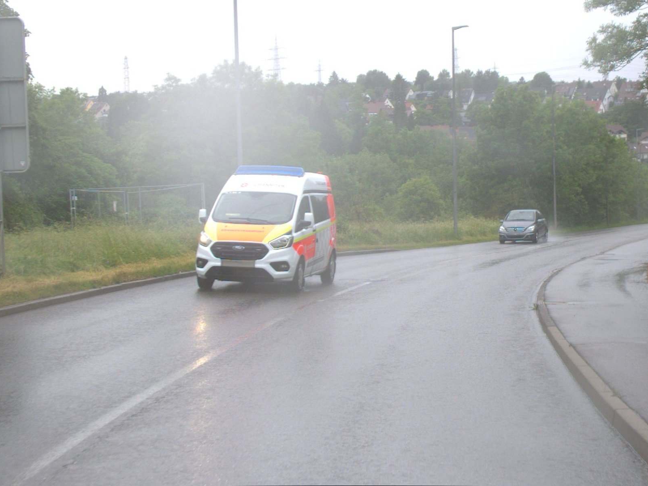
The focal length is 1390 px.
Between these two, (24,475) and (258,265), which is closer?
(24,475)

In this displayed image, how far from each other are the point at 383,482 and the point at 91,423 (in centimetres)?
286

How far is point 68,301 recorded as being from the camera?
21.4 meters

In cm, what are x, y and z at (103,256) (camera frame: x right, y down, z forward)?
(-441, 27, 2779)

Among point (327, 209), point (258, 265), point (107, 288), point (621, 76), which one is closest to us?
point (107, 288)

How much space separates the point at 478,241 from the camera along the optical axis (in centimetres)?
6437

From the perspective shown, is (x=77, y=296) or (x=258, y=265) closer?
(x=77, y=296)

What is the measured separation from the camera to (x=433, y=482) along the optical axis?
8.23 m

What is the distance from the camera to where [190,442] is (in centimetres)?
952

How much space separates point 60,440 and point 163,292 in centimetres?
1583

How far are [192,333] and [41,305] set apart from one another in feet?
11.2

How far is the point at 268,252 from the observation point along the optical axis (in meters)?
26.1

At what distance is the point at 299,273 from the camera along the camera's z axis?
26.0 m

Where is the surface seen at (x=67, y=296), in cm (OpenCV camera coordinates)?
(-396, 83, 2153)

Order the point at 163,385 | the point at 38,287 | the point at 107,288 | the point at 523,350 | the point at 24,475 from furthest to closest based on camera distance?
1. the point at 107,288
2. the point at 38,287
3. the point at 523,350
4. the point at 163,385
5. the point at 24,475

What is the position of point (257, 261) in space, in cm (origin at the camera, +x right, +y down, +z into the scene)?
(-123, 34, 2582)

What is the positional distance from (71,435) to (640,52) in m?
29.7

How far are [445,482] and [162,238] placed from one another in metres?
24.6

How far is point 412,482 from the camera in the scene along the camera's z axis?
8.05 metres

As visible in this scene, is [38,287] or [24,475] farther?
[38,287]

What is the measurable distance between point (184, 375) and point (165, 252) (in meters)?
19.2

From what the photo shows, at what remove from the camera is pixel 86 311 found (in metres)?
20.4

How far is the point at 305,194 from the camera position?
27.4 m
